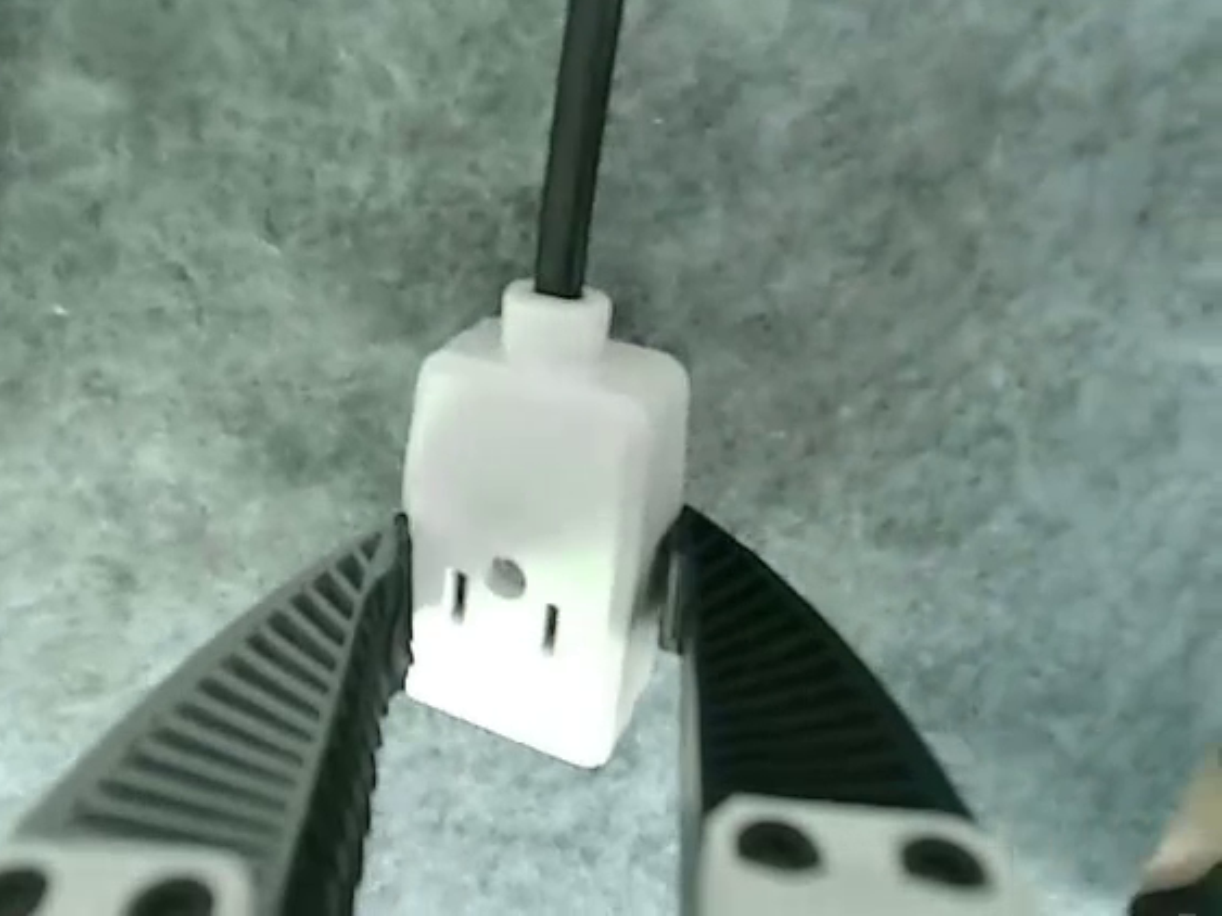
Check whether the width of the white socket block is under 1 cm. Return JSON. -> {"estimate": false}
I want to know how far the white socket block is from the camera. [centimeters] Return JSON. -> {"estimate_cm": 10.9}
